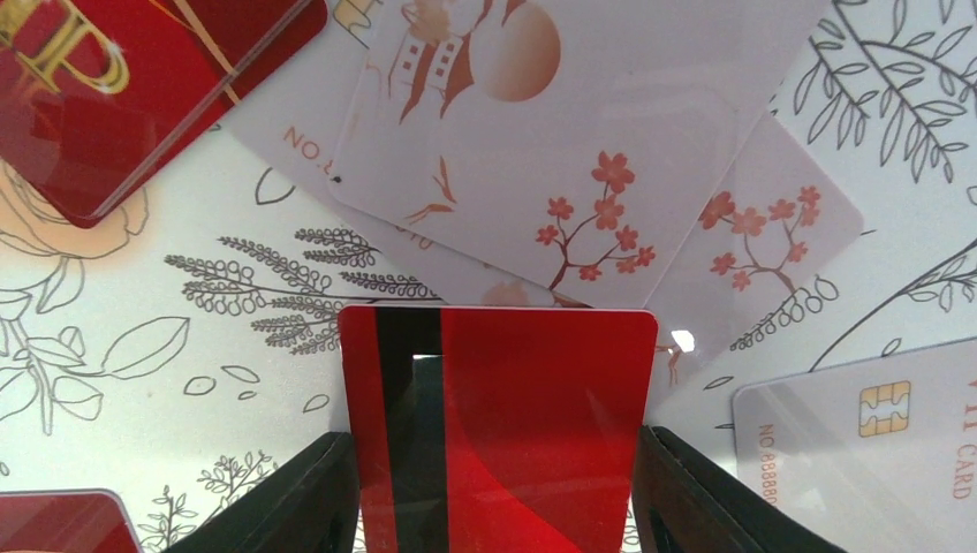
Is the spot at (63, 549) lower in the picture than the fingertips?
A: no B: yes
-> B
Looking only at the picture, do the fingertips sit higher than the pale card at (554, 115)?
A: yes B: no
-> B
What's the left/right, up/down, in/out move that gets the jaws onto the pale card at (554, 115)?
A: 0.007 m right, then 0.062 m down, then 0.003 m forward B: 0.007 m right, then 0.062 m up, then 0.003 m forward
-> B
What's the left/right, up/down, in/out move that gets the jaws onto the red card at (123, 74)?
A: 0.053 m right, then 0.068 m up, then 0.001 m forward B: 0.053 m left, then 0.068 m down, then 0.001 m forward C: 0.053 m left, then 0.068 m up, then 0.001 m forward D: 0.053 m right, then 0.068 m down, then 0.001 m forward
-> C
